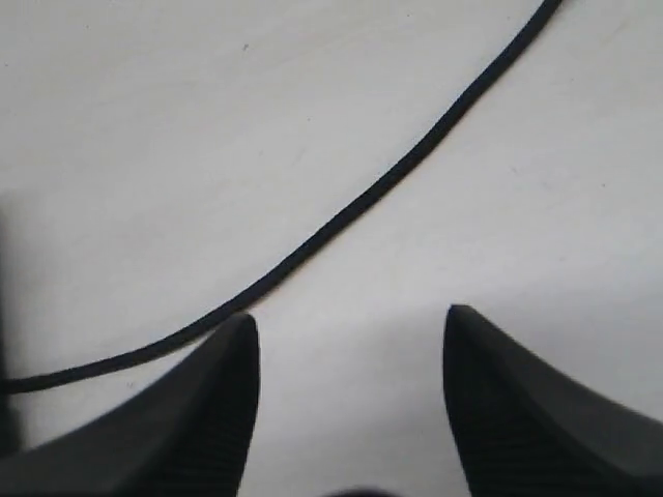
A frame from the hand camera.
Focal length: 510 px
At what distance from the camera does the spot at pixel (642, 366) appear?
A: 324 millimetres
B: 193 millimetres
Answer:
B
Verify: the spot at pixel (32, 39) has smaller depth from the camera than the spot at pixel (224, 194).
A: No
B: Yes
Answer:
A
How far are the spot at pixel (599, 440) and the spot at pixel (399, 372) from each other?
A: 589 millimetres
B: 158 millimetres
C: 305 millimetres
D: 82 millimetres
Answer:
B
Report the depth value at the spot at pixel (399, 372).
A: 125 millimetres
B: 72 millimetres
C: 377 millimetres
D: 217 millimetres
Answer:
D
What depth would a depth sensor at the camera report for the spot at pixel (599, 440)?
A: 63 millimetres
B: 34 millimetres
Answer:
A
